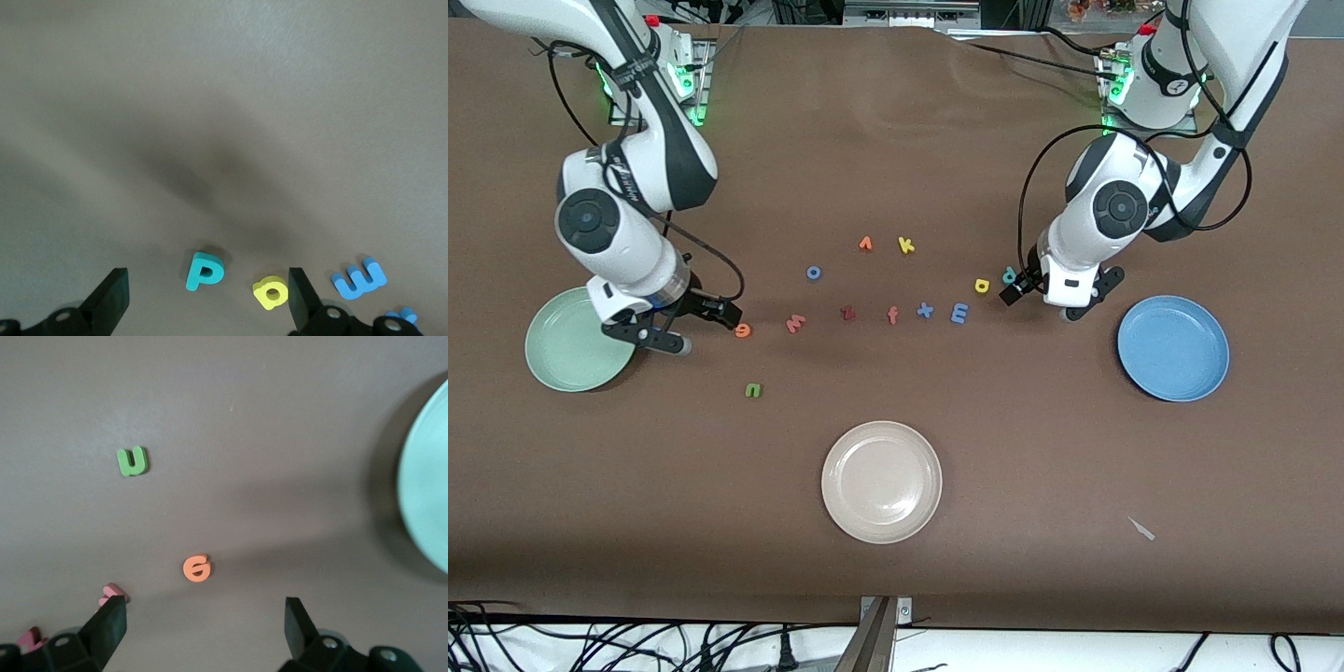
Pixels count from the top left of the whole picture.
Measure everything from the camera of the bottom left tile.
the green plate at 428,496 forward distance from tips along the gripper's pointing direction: 73 mm.
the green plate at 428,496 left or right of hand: Right.
